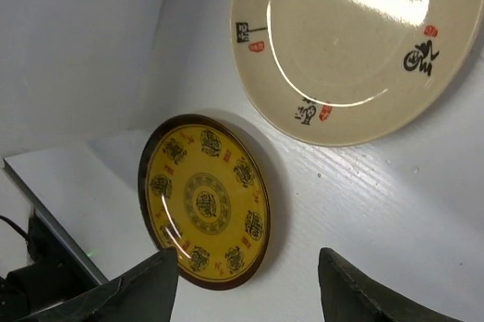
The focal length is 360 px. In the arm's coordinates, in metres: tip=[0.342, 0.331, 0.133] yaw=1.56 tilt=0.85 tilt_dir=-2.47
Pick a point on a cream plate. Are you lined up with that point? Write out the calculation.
Cream plate: pixel (339, 65)
Where the gripper would land if lowered vertically: (357, 201)
Offset right in the image ≈ -0.014 m
Offset up in the image ≈ 0.085 m
Image right, in the arm's axes = (cos(yaw), sin(yaw)) = (cos(1.56), sin(1.56)) = (0.011, 1.000)
Image up, in the arm's axes = (-sin(yaw), cos(yaw)) = (-1.000, 0.011)
Move = offset right × image right + offset up × image up = -0.014 × (0.011, 1.000) + 0.085 × (-1.000, 0.011) = (-0.085, -0.013) m
New position = tip + move = (0.342, 0.331) + (-0.085, -0.013) = (0.257, 0.318) m
Distance to move = √((-0.085)² + (-0.013)²) = 0.086 m
Lined up (within 0.02 m)? 0.086 ≥ 0.02, so no
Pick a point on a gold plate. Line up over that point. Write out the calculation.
Gold plate: pixel (203, 199)
Where the gripper would land if lowered vertically: (357, 201)
Offset right in the image ≈ -0.136 m
Offset up in the image ≈ -0.015 m
Image right, in the arm's axes = (cos(yaw), sin(yaw)) = (cos(1.56), sin(1.56)) = (0.011, 1.000)
Image up, in the arm's axes = (-sin(yaw), cos(yaw)) = (-1.000, 0.011)
Move = offset right × image right + offset up × image up = -0.136 × (0.011, 1.000) + (-0.015) × (-1.000, 0.011) = (0.014, -0.136) m
New position = tip + move = (0.342, 0.331) + (0.014, -0.136) = (0.356, 0.195) m
Distance to move = √(0.014² + (-0.136)²) = 0.137 m
Already lined up (within 0.02 m)? 0.137 ≥ 0.02, so no
